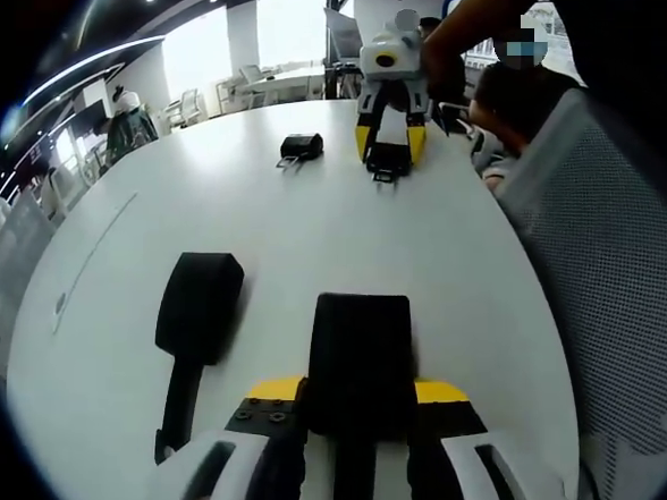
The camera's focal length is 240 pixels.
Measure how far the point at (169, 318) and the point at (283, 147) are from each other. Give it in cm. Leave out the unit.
24.9

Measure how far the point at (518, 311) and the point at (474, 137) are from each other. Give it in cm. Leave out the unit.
89.4

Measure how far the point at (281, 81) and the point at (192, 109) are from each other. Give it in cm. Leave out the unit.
241.2

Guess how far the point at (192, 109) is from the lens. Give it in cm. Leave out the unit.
279.3

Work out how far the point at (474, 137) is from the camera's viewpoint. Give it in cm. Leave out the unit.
75.4

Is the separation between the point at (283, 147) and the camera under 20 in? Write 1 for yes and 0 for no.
1

